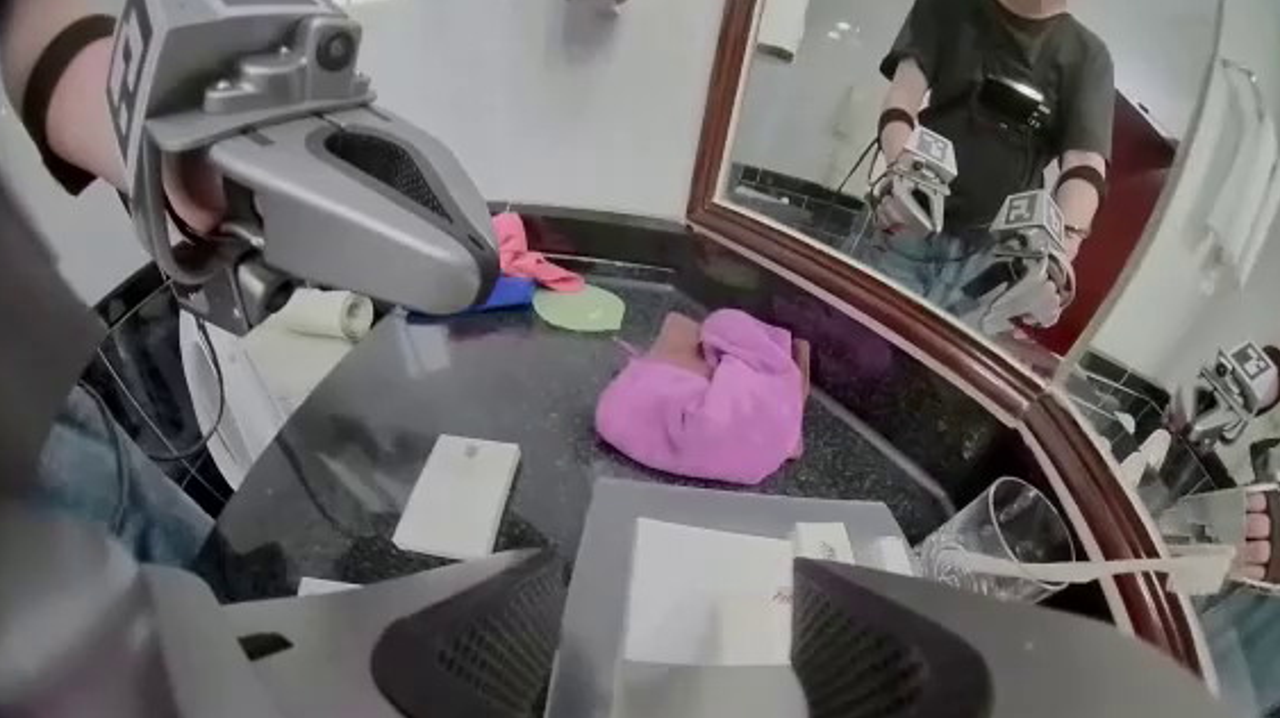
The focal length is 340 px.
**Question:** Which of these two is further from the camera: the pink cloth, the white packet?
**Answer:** pink cloth

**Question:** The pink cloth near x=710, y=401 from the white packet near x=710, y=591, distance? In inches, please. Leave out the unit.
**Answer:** 5.3

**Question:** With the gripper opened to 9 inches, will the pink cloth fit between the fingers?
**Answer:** yes

